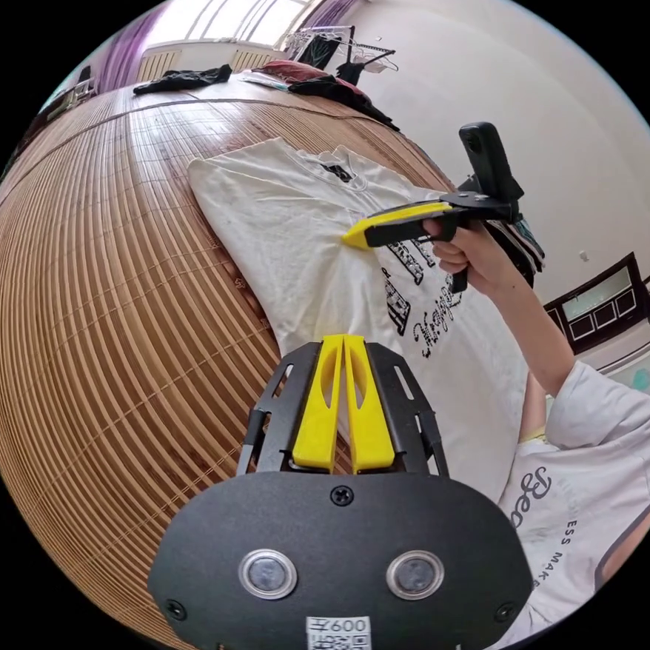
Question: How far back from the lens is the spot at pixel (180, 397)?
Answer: 202 mm

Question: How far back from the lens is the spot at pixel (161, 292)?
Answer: 234 mm

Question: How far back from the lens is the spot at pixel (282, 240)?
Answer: 341 mm

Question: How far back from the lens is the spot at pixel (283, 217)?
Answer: 363 mm

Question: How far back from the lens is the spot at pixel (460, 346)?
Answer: 478 mm

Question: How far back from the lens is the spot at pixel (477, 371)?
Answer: 475 mm

